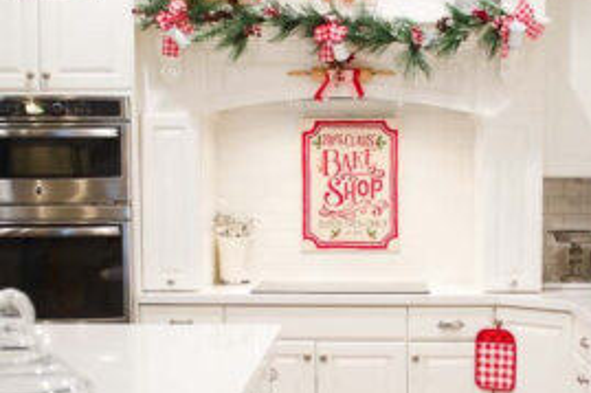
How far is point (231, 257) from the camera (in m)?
5.109
